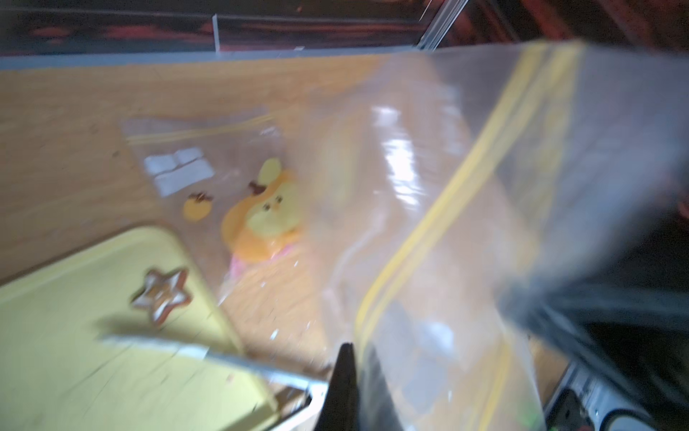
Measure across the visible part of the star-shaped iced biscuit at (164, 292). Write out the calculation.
Real size ≈ 4.7 cm
Edge pixels: (145, 276), (180, 305)
Size in pixels = sqrt((180 - 145)^2 + (305 - 276)^2) = 45 px
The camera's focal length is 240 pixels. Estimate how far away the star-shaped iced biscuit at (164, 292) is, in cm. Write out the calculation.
Depth = focal length * real size / size in pixels = 240 * 4.7 / 45 = 25.1 cm
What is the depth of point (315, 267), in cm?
33.4
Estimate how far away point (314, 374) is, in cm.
28.8
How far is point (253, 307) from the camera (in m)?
0.28
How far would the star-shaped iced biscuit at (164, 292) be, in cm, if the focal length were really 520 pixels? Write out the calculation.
Depth = focal length * real size / size in pixels = 520 * 4.7 / 45 = 54.3 cm
